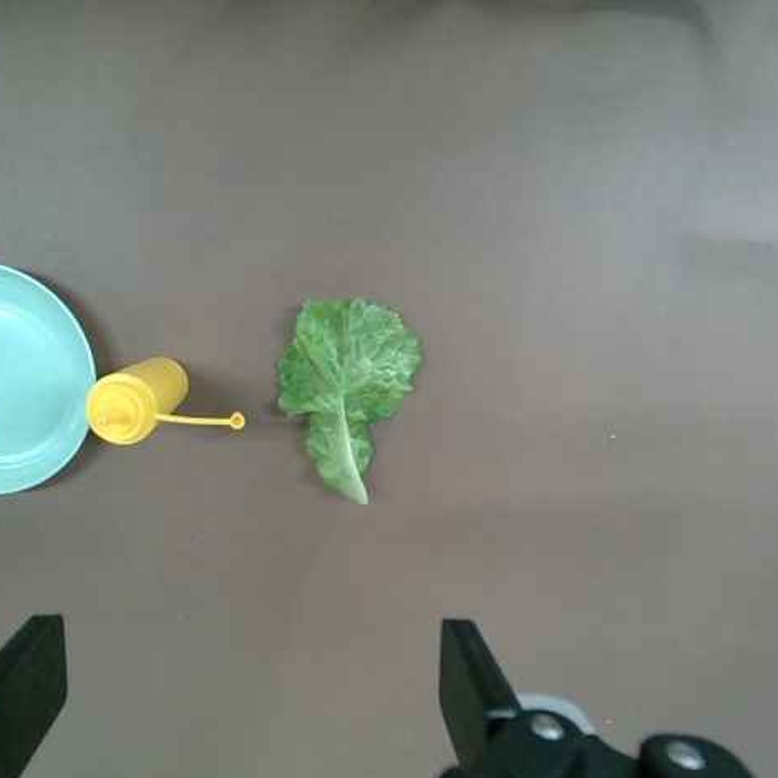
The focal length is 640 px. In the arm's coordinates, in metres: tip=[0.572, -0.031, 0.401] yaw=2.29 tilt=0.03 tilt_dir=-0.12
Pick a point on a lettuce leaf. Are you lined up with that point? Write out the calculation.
Lettuce leaf: at (350, 364)
Going straight down, the gripper lands at: (294, 409)
Offset right in the image ≈ 0.048 m
Offset up in the image ≈ 0.039 m
Image right, in the arm's axes = (cos(yaw), sin(yaw)) = (cos(2.29), sin(2.29)) = (-0.659, 0.752)
Image up, in the arm's axes = (-sin(yaw), cos(yaw)) = (-0.752, -0.659)
Move = offset right × image right + offset up × image up = 0.048 × (-0.659, 0.752) + 0.039 × (-0.752, -0.659) = (-0.061, 0.010) m
New position = tip + move = (0.572, -0.031) + (-0.061, 0.010) = (0.511, -0.021) m
Distance to move = √((-0.061)² + 0.010²) = 0.062 m
Lined up (within 0.02 m)? 0.062 ≥ 0.02, so no
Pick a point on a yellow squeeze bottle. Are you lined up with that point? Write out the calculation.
Yellow squeeze bottle: at (133, 398)
Going straight down, the gripper lands at: (294, 409)
Offset right in the image ≈ -0.100 m
Offset up in the image ≈ 0.028 m
Image right, in the arm's axes = (cos(yaw), sin(yaw)) = (cos(2.29), sin(2.29)) = (-0.659, 0.752)
Image up, in the arm's axes = (-sin(yaw), cos(yaw)) = (-0.752, -0.659)
Move = offset right × image right + offset up × image up = -0.100 × (-0.659, 0.752) + 0.028 × (-0.752, -0.659) = (0.045, -0.094) m
New position = tip + move = (0.572, -0.031) + (0.045, -0.094) = (0.617, -0.125) m
Distance to move = √(0.045² + (-0.094)²) = 0.104 m
Lined up (within 0.02 m)? 0.104 ≥ 0.02, so no
